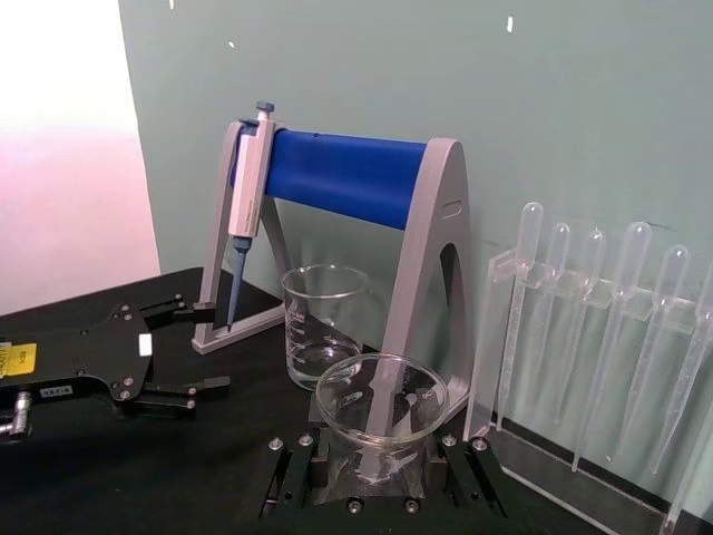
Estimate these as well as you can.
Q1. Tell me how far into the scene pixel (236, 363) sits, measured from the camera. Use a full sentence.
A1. Pixel (236, 363) lies at roughly 51.8 cm from the camera.

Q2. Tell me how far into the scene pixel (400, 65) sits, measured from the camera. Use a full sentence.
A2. Pixel (400, 65) lies at roughly 42.9 cm from the camera.

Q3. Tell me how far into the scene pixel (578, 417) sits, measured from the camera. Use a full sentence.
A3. Pixel (578, 417) lies at roughly 38.5 cm from the camera.

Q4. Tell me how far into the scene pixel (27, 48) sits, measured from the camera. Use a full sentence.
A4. Pixel (27, 48) lies at roughly 76.1 cm from the camera.

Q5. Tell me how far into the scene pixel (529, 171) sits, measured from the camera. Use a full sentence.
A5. Pixel (529, 171) lies at roughly 36.5 cm from the camera.

